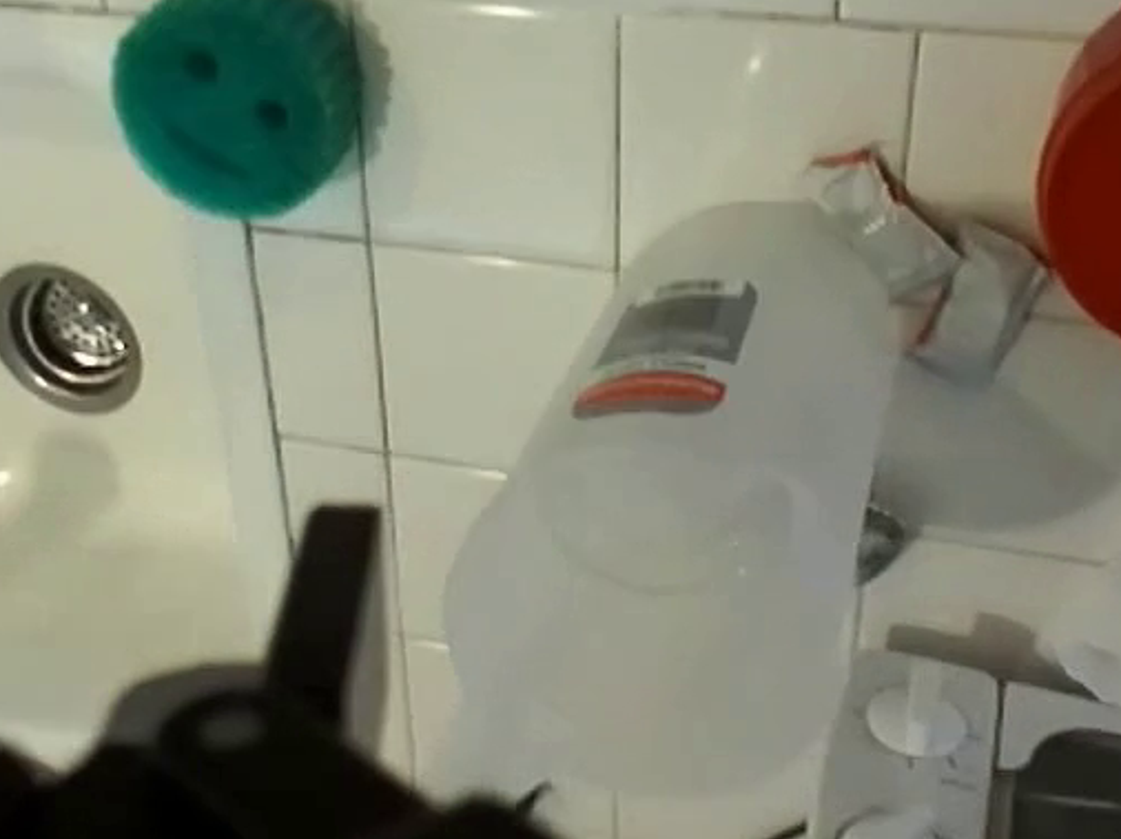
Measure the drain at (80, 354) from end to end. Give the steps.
True size ≈ 11.2 cm
Opposite edges: (3, 277), (125, 399)
Size in the image = √((125 - 3)² + (399 - 277)²) = 173 px
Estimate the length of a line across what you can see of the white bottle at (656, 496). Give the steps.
True size ≈ 10.6 cm
Opposite edges: (515, 473), (858, 529)
Size in the image = √((858 - 515)² + (529 - 473)²) = 348 px
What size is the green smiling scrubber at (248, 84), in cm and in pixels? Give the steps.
True size ≈ 10.3 cm
Opposite edges: (149, 174), (333, 8)
Size in the image = √((333 - 149)² + (174 - 8)²) = 248 px
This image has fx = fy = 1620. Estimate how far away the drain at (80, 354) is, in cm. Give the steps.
Distance from the camera = focal length · true size / size in the image = 1620 · 11.2 / 173 = 104.9 cm
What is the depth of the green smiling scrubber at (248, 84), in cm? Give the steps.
Distance from the camera = focal length · true size / size in the image = 1620 · 10.3 / 248 = 67.3 cm
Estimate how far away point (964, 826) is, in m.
0.612
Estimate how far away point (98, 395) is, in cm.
109.6
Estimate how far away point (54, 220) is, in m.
1.020
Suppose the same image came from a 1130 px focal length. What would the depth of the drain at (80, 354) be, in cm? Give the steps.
Distance from the camera = focal length · true size / size in the image = 1130 · 11.2 / 173 = 73.2 cm
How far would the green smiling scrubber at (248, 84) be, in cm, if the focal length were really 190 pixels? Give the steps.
Distance from the camera = focal length · true size / size in the image = 190 · 10.3 / 248 = 7.9 cm
